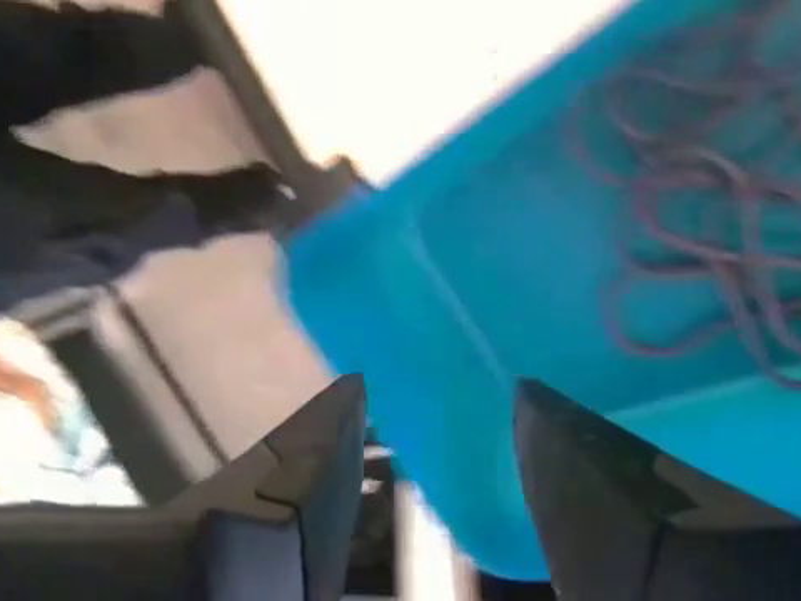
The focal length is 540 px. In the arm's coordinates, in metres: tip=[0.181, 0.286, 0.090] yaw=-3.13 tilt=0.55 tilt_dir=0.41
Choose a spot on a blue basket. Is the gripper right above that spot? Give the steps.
Blue basket: at (448, 274)
Spot straight below the gripper: (565, 226)
Error right in the image ≈ -0.040 m
Error up in the image ≈ -0.029 m
Image right, in the arm's axes = (cos(yaw), sin(yaw)) = (cos(-3.13), sin(-3.13)) = (-1.000, -0.012)
Image up, in the arm's axes = (-sin(yaw), cos(yaw)) = (0.012, -1.000)
Move = error right × image right + error up × image up = -0.040 × (-1.000, -0.012) + (-0.029) × (0.012, -1.000) = (0.040, 0.029) m
New position = tip + move = (0.181, 0.286) + (0.040, 0.029) = (0.221, 0.315) m
Length of the move = √(0.040² + 0.029²) = 0.049 m
Lined up (within 0.02 m)? 0.049 ≥ 0.02, so no
